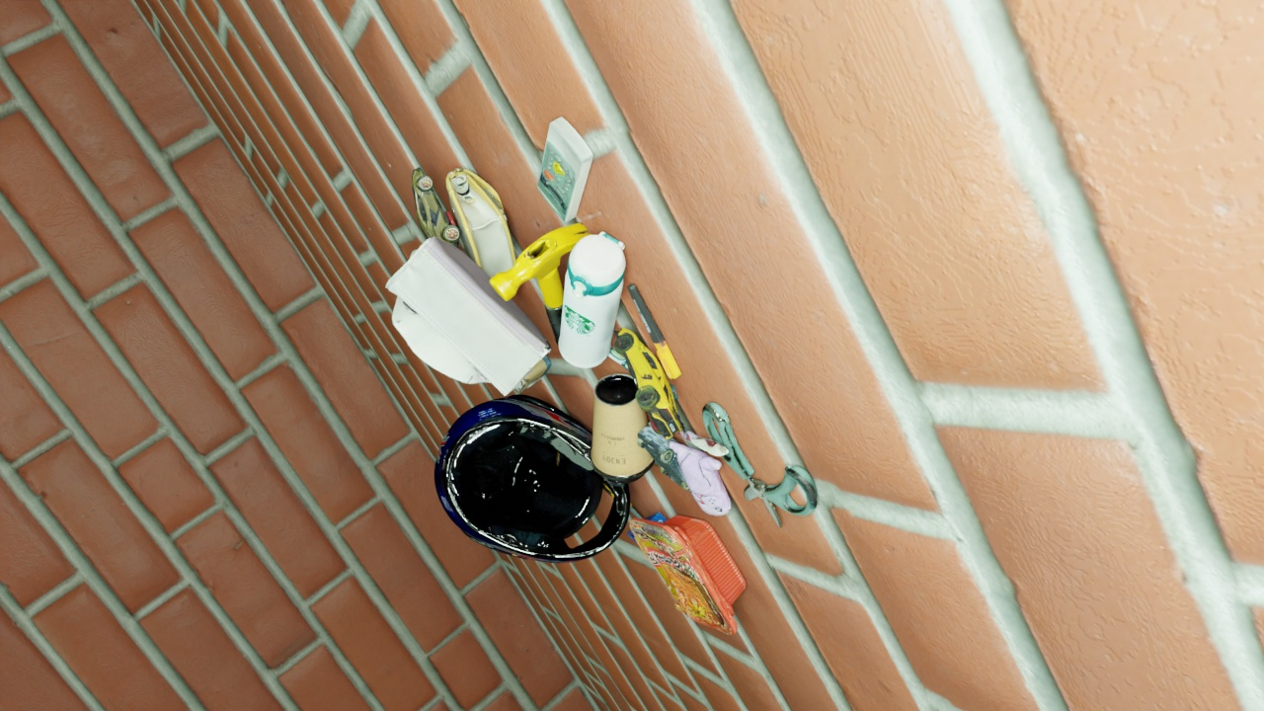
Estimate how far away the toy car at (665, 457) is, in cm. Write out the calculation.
Edge pixels: (639, 431), (686, 488)
Physical span across the view ≈ 9.6 cm
Span in the image = √((686 - 639)² + (488 - 431)²) = 74 px
Focal length ≈ 910 px
Distance = focal length × physical span / span in the image = 910 × 9.6 / 74 = 118.1 cm
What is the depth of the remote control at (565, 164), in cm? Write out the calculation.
Edge pixels: (559, 117), (565, 225)
Physical span across the view ≈ 11.5 cm
Span in the image = √((565 - 559)² + (225 - 117)²) = 108 px
Distance = focal length × physical span / span in the image = 910 × 11.5 / 108 = 96.9 cm
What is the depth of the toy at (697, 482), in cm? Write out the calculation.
Edge pixels: (671, 441), (727, 514)
Physical span across the view ≈ 11.4 cm
Span in the image = √((727 - 671)² + (514 - 441)²) = 92 px
Distance = focal length × physical span / span in the image = 910 × 11.4 / 92 = 112.8 cm
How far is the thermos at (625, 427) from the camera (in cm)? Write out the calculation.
Edge pixels: (610, 375), (625, 483)
Physical span across the view ≈ 14.5 cm
Span in the image = √((625 - 610)² + (483 - 375)²) = 109 px
Distance = focal length × physical span / span in the image = 910 × 14.5 / 109 = 121.1 cm
